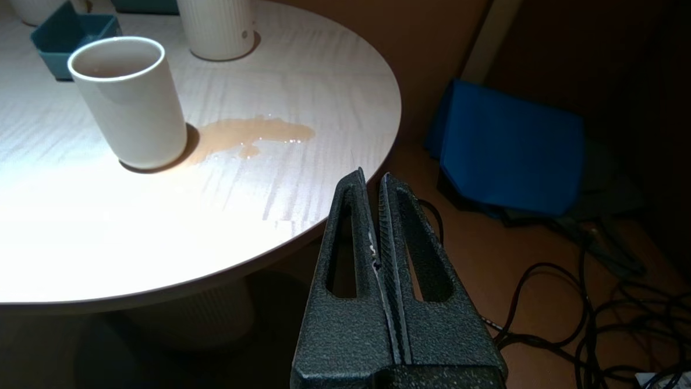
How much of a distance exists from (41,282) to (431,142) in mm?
746

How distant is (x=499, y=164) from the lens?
2.376 ft

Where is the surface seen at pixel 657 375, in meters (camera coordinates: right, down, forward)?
(0.435, 0.253, 0.514)

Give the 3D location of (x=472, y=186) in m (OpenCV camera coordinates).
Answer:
(0.238, -0.014, 0.710)

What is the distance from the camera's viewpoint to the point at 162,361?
0.845 meters

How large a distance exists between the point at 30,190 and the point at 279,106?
0.250 m

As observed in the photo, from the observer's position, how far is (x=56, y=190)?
33.4cm

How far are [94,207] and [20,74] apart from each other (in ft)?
0.917

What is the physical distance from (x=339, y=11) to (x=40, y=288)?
2.154 ft

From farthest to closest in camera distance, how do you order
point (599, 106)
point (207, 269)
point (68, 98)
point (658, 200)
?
point (599, 106) → point (658, 200) → point (68, 98) → point (207, 269)

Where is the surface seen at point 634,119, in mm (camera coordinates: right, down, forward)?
(581, -152, 750)

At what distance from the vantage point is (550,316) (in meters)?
0.607

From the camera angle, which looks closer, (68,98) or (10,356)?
(68,98)

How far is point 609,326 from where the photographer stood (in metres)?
0.607

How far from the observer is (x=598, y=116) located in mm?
838

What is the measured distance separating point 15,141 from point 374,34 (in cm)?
61.4

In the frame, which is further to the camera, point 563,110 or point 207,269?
point 563,110

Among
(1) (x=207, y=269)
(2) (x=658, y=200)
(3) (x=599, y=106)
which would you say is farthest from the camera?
(3) (x=599, y=106)

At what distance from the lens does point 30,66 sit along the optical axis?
475 millimetres

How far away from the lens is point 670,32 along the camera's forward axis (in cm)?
67.2

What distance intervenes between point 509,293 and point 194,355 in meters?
0.694

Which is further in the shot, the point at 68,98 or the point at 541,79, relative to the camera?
the point at 541,79

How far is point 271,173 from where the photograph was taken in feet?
1.175
